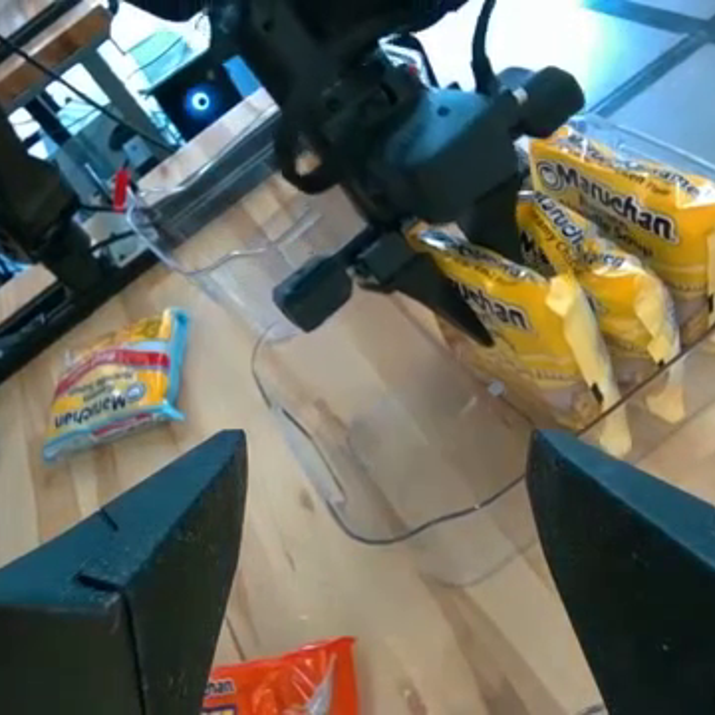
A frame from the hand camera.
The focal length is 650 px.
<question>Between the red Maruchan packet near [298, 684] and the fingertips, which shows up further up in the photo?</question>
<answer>the fingertips</answer>
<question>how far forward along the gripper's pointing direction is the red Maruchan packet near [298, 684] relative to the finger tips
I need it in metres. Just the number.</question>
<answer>0.161</answer>
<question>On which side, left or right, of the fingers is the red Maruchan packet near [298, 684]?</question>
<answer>left</answer>
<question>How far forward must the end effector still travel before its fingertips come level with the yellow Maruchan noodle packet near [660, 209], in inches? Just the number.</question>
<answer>8.9</answer>
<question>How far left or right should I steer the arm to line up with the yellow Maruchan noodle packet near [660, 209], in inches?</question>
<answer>5.7 to the right</answer>
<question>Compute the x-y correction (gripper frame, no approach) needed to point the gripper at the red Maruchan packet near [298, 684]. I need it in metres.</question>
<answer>0.033 to the left and 0.226 down</answer>
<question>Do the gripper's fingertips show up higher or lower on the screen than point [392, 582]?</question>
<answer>higher</answer>
